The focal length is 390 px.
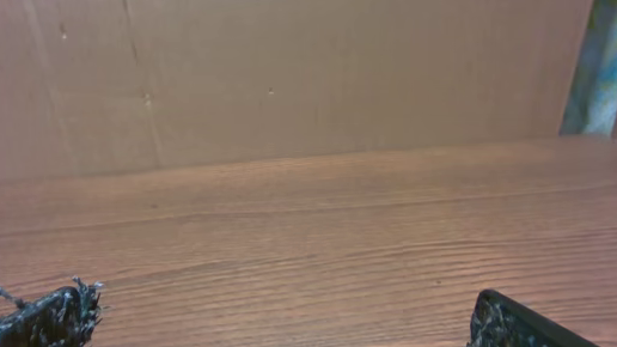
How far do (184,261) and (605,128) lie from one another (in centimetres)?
67.7

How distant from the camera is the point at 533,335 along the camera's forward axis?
0.077 m

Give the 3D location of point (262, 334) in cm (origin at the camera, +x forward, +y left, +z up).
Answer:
(32.3, 3.9, -13.4)

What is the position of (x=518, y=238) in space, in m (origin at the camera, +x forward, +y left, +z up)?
(0.425, -0.222, -0.069)

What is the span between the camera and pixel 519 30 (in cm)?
58.9

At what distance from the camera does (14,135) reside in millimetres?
591

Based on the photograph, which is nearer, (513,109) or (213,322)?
(213,322)

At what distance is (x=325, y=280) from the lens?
379mm

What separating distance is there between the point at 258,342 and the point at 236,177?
0.313m

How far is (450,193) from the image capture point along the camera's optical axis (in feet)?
1.699

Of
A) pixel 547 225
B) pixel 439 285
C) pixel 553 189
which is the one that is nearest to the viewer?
pixel 439 285

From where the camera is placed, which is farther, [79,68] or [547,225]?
[79,68]

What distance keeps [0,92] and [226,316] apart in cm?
52.1

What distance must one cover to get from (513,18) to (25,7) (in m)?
0.704

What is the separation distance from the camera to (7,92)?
562mm

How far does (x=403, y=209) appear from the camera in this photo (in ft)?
1.597

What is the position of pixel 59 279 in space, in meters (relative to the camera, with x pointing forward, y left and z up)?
(0.393, 0.263, -0.112)

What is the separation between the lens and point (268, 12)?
549 millimetres

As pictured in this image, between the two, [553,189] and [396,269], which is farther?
[553,189]

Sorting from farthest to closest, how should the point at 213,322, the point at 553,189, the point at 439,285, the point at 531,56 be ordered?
the point at 531,56 → the point at 553,189 → the point at 439,285 → the point at 213,322

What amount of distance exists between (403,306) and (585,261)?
191 mm

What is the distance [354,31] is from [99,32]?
0.372m

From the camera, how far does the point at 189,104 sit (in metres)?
0.596
